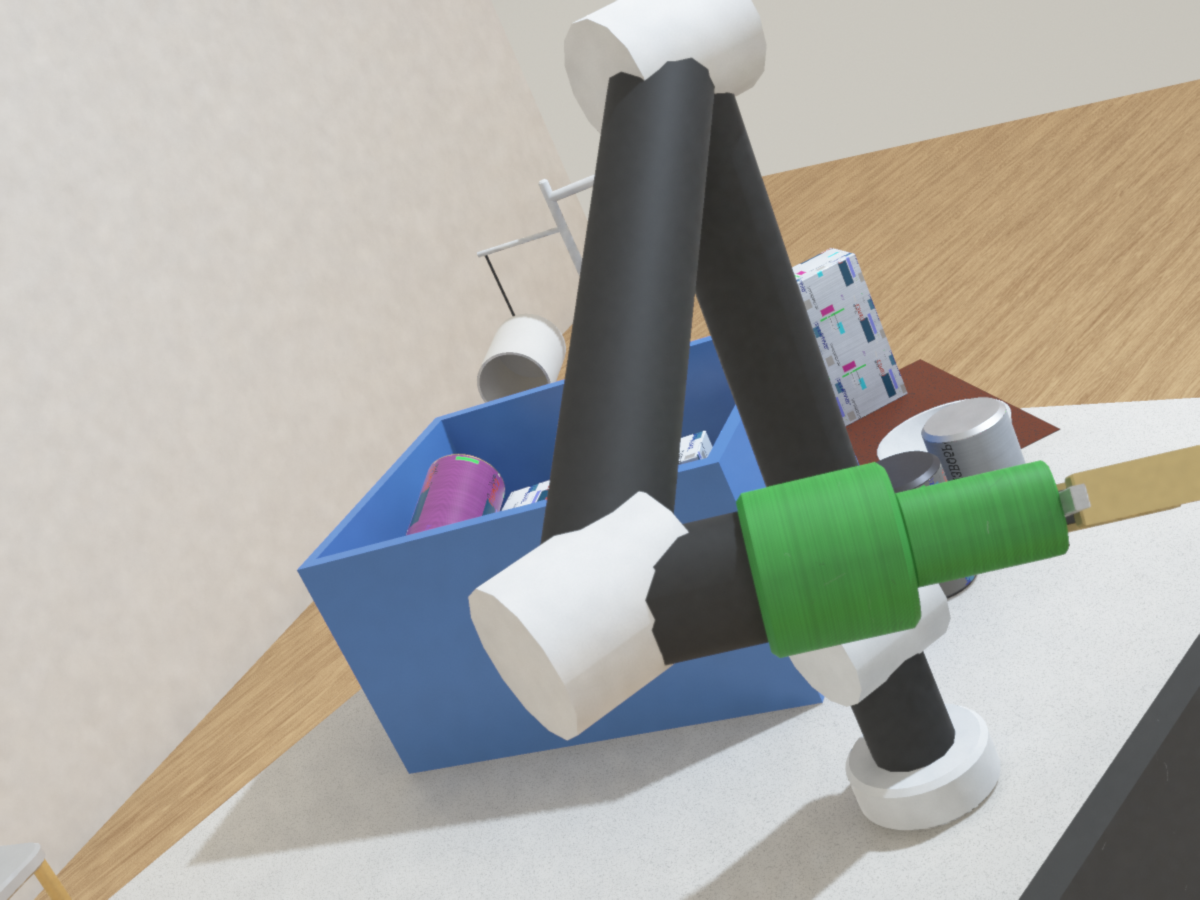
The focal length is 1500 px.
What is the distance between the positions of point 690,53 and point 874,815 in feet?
1.702

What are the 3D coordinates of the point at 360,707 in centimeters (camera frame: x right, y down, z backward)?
(-24.3, 26.2, -152.6)

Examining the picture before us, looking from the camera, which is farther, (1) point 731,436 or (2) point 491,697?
(2) point 491,697

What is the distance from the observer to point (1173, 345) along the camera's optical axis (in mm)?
3653

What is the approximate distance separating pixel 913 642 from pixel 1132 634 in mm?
226

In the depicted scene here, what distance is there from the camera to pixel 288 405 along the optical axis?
4627 mm

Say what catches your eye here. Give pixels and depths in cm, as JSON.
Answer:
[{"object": "mug", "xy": [517, 369], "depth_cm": 172.3}]

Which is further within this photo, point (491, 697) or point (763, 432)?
point (491, 697)

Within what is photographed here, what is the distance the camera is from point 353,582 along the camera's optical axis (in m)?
1.270

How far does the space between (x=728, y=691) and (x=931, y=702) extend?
245 millimetres

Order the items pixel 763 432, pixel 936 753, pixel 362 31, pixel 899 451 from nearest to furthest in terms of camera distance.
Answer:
1. pixel 763 432
2. pixel 936 753
3. pixel 899 451
4. pixel 362 31

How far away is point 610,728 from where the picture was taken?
1.256 meters

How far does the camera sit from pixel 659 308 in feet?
2.331

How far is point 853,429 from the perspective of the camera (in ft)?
5.390

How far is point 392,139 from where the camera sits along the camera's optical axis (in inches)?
212.73

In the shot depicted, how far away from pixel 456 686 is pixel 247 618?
3139 millimetres

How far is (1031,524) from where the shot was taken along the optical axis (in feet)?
1.993

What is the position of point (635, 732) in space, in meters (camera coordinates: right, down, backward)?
(0.030, 0.235, -1.250)
